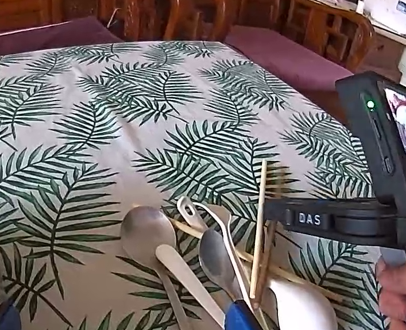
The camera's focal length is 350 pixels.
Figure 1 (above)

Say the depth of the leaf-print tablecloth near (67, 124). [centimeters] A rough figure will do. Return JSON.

{"result_cm": 38}

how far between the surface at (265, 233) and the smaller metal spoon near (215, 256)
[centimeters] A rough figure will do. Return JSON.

{"result_cm": 7}

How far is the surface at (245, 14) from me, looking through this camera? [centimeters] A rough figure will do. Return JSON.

{"result_cm": 148}

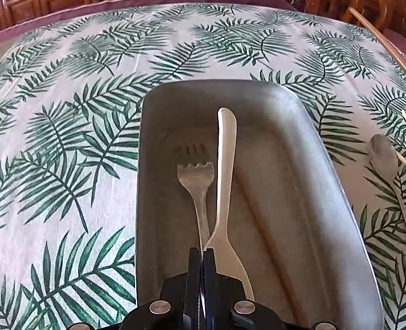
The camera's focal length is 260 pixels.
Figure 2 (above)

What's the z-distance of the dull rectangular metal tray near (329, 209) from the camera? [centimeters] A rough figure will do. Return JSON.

{"result_cm": 16}

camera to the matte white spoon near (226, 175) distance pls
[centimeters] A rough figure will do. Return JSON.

{"result_cm": 16}

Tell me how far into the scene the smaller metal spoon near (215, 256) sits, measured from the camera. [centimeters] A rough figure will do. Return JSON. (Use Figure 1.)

{"result_cm": 26}

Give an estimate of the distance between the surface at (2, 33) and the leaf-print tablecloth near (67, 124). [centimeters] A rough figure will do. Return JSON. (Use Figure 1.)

{"result_cm": 86}

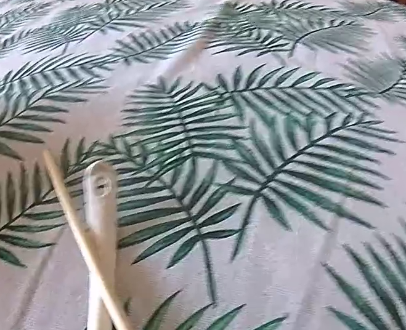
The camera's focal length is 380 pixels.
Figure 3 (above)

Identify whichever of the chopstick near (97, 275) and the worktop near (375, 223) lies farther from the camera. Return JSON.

{"result": "worktop"}

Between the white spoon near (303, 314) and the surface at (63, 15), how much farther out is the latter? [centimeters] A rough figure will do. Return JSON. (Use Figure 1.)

{"result_cm": 88}

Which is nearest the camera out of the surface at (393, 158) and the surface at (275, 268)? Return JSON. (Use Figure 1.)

{"result": "surface at (393, 158)"}

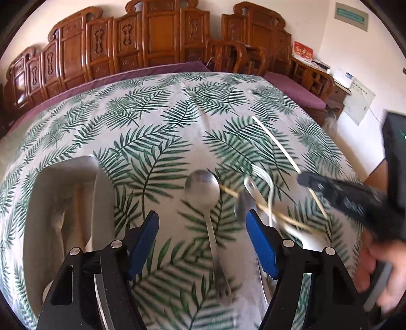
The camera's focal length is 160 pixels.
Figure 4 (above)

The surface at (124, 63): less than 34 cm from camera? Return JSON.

{"result": false}

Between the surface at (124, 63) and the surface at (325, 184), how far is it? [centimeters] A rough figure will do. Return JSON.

{"result_cm": 124}

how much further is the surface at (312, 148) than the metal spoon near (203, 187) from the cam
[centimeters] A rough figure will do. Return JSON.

{"result_cm": 8}

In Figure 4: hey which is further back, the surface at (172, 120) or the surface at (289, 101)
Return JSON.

{"result": "surface at (289, 101)"}

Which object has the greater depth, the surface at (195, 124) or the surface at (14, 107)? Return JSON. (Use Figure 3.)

{"result": "surface at (14, 107)"}

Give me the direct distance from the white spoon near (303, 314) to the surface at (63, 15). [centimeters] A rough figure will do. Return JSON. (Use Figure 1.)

{"result_cm": 122}

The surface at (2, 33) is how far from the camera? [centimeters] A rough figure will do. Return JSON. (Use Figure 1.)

{"result_cm": 97}

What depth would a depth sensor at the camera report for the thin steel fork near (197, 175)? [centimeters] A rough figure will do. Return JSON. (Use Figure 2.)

{"result_cm": 18}

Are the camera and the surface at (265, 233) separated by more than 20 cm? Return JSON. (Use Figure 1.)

{"result": true}

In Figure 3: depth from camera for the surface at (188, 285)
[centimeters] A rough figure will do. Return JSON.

{"result_cm": 15}

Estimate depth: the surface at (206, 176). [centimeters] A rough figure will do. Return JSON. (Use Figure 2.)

{"result_cm": 18}

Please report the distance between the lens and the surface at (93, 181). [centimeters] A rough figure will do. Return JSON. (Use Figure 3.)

{"result_cm": 19}

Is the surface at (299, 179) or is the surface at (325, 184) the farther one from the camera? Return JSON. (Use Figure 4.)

{"result": "surface at (299, 179)"}

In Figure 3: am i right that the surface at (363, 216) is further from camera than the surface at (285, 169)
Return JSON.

{"result": false}

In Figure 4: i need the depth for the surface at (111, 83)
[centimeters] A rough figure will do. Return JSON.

{"result_cm": 41}

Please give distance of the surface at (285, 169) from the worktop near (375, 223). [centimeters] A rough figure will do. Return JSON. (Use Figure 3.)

{"result_cm": 6}

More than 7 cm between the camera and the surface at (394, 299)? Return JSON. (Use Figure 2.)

{"result": true}

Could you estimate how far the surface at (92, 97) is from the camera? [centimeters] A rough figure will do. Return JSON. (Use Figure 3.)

{"result_cm": 27}

